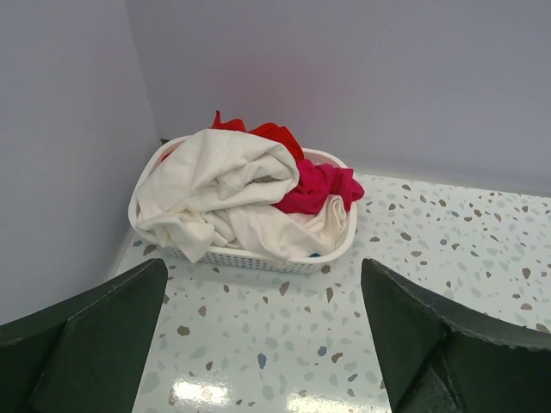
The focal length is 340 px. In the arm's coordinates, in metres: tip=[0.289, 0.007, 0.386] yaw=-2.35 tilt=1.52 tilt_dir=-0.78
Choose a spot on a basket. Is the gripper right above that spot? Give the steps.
Basket: at (219, 255)
Where the gripper would land: (255, 407)
Error right in the image ≈ -0.065 m
Error up in the image ≈ 0.193 m
Image right, in the arm's axes = (cos(yaw), sin(yaw)) = (cos(-2.35), sin(-2.35)) = (-0.703, -0.711)
Image up, in the arm's axes = (-sin(yaw), cos(yaw)) = (0.711, -0.703)
Move = error right × image right + error up × image up = -0.065 × (-0.703, -0.711) + 0.193 × (0.711, -0.703) = (0.183, -0.089) m
Target = tip + move = (0.289, 0.007) + (0.183, -0.089) = (0.472, -0.082) m
Distance to move = √(0.183² + (-0.089)²) = 0.203 m
Lined up (within 0.02 m)? 0.203 ≥ 0.02, so no
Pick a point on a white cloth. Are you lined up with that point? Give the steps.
White cloth: at (219, 169)
Where the gripper would land: (255, 407)
Error right in the image ≈ -0.062 m
Error up in the image ≈ 0.258 m
Image right, in the arm's axes = (cos(yaw), sin(yaw)) = (cos(-2.35), sin(-2.35)) = (-0.703, -0.711)
Image up, in the arm's axes = (-sin(yaw), cos(yaw)) = (0.711, -0.703)
Move = error right × image right + error up × image up = -0.062 × (-0.703, -0.711) + 0.258 × (0.711, -0.703) = (0.227, -0.137) m
Target = tip + move = (0.289, 0.007) + (0.227, -0.137) = (0.516, -0.130) m
Distance to move = √(0.227² + (-0.137)²) = 0.265 m
Lined up (within 0.02 m)? 0.265 ≥ 0.02, so no
